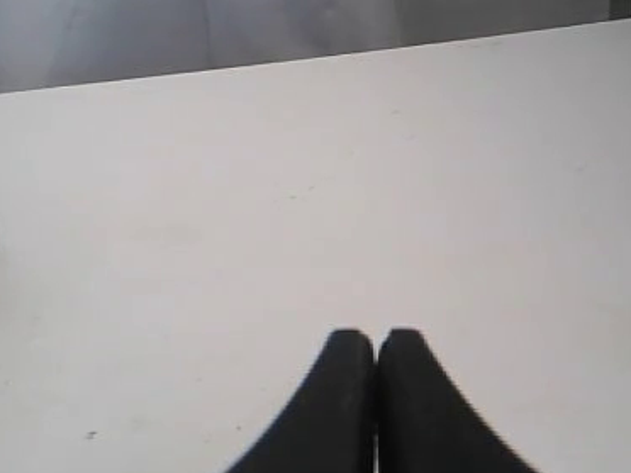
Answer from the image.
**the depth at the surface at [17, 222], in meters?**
Approx. 0.538 m

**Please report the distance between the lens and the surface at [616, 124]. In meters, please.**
Approx. 0.544 m

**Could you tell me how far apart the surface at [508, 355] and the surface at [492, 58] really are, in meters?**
Approx. 0.335 m

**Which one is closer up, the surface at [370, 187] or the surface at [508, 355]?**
The surface at [508, 355]

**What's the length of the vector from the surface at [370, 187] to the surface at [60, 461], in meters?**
Approx. 0.242 m

